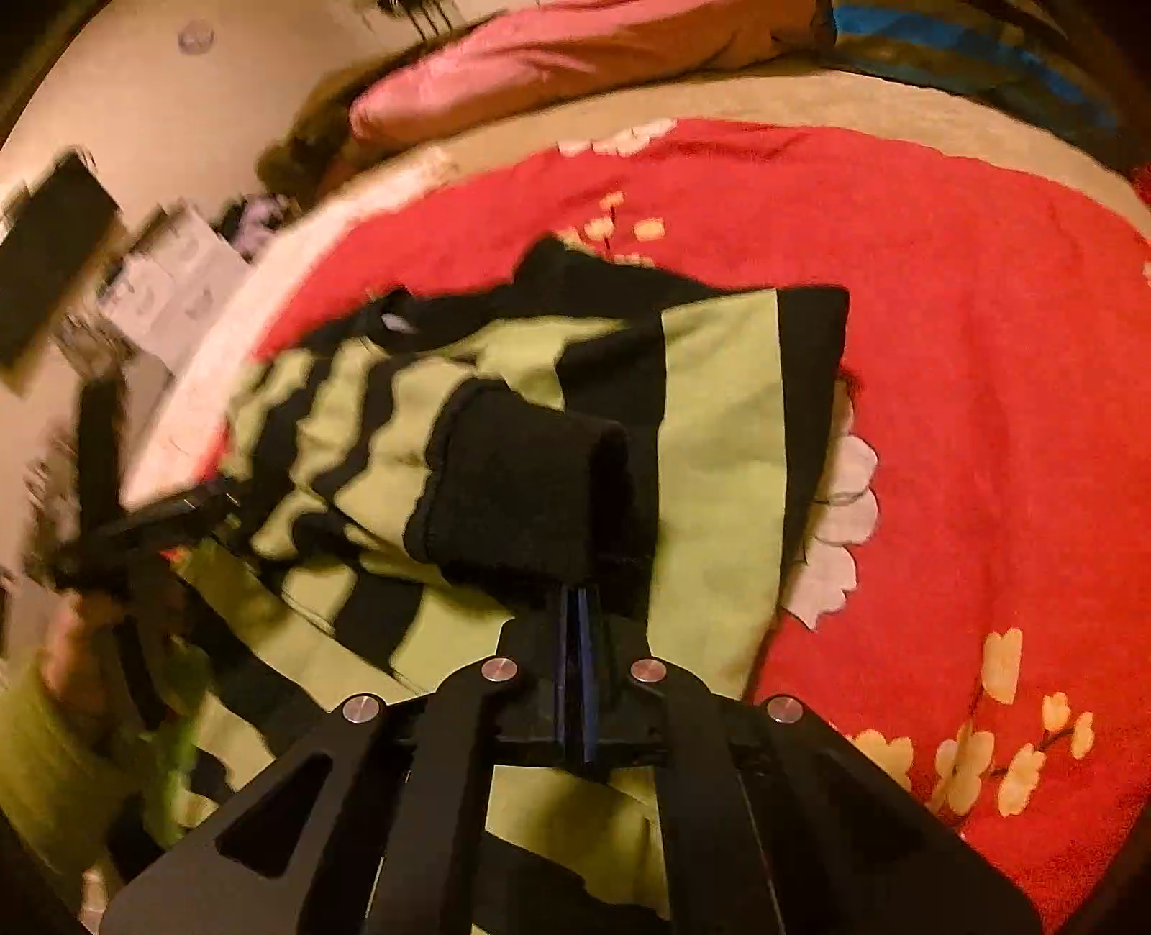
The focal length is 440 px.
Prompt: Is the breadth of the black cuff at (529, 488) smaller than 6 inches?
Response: yes

